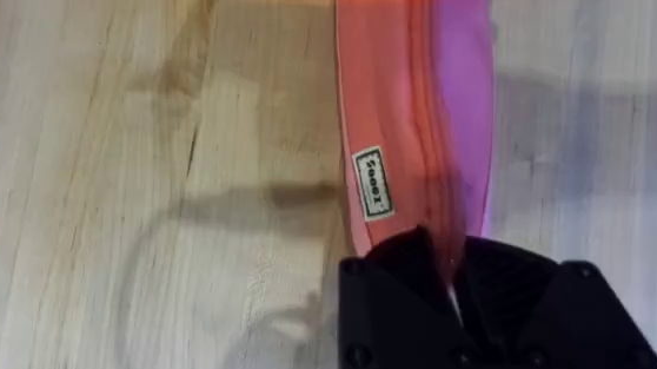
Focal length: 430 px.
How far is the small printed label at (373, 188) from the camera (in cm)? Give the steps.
Physical size ≈ 3.5 cm
Edge pixels: (365, 149), (380, 217)
Apparent size = √((380 − 365)² + (217 − 149)²) = 70 px
Distance = focal length × physical size / apparent size = 430 × 3.5 / 70 = 21.5 cm
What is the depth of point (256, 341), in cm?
25.2
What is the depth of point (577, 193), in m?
0.268
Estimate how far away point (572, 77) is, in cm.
27.5
